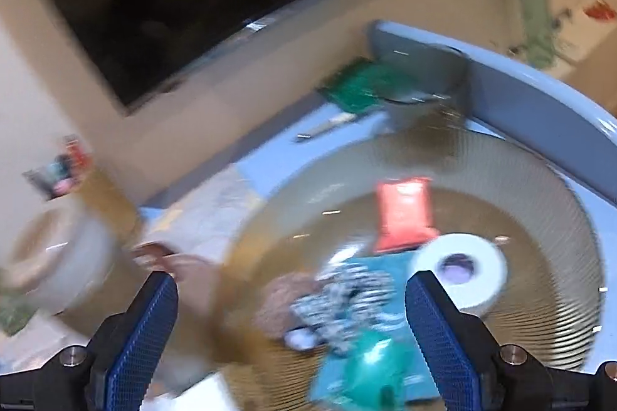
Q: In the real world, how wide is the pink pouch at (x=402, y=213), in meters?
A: 0.047 m
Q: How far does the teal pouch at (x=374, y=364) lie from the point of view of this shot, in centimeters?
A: 21.7 cm
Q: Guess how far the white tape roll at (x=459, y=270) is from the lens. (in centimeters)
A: 25.7 cm
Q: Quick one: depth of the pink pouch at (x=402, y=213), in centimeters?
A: 31.4 cm
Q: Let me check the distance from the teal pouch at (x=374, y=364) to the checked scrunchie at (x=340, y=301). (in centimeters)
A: 6.0 cm
